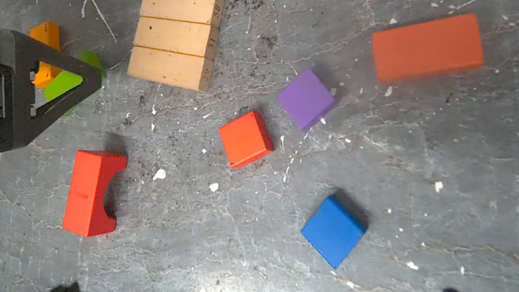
Sweeping the orange block at pixel column 430, row 48 closer to the purple cube at pixel column 305, row 99: fingers go on which side of the orange block at pixel column 430, row 48, left or right, in the camera view?
right

If the orange block at pixel column 430, row 48 were moved slightly rightward in the frame, would it get farther from the purple cube at pixel column 305, row 99 in the image?
yes

Cropping in from just one edge, from which edge, top or bottom, would the orange block at pixel column 430, row 48 survive longer than the purple cube at pixel column 305, row 99?
bottom

